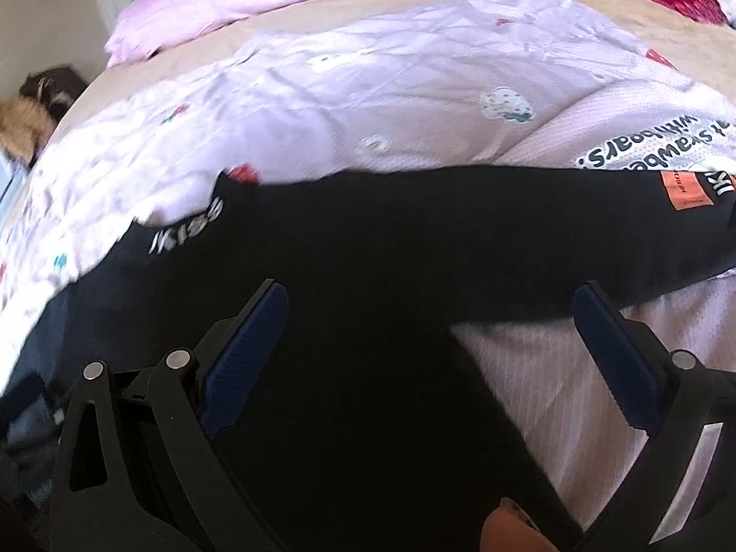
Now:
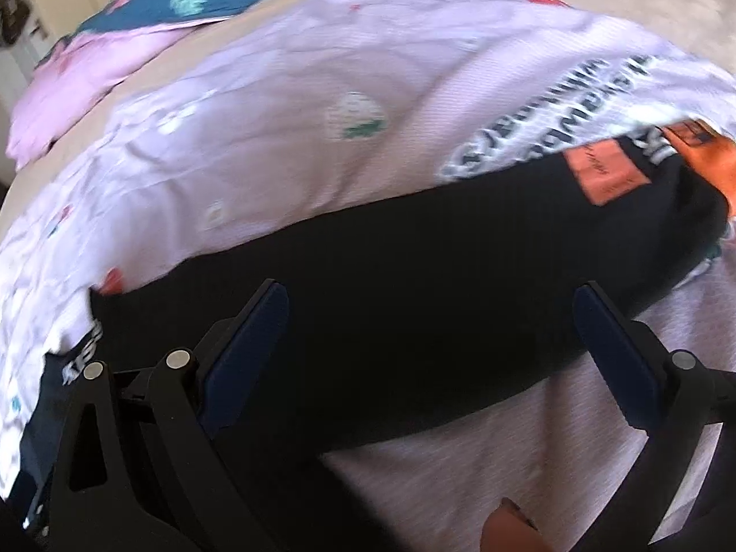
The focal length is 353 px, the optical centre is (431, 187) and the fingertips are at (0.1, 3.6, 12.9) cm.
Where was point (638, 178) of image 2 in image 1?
[705, 200]
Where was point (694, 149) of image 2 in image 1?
out of view
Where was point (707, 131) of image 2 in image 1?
out of view
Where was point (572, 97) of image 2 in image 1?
[670, 137]
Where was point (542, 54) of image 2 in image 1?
[654, 102]
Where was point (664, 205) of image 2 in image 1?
[720, 221]
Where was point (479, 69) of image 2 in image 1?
[606, 98]
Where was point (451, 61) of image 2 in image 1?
[585, 87]
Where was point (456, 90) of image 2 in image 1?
[589, 109]
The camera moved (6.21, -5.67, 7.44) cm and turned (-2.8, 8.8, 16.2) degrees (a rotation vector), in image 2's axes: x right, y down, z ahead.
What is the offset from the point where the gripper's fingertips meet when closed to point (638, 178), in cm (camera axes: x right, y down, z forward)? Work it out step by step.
In image 1: (705, 200)
Lens distortion: too large to triangulate
Estimated depth ≈ 19.7 cm
Right of the camera ≈ 13.2 cm
Down from the camera ≈ -0.5 cm
From the fingertips = (right, down, depth) - fingertips = (13.2, -0.5, 19.7) - (0.1, 3.6, 12.9) = (13.1, -4.1, 6.8) cm
Between the fingers? no
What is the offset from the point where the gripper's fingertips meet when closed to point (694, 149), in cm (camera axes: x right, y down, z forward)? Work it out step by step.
In image 1: out of view, so can't triangulate
Estimated depth ≈ 18.8 cm
Right of the camera ≈ 17.8 cm
Down from the camera ≈ -2.5 cm
From the fingertips = (right, down, depth) - fingertips = (17.8, -2.5, 18.8) - (0.1, 3.6, 12.9) = (17.7, -6.1, 5.9) cm
Between the fingers? no
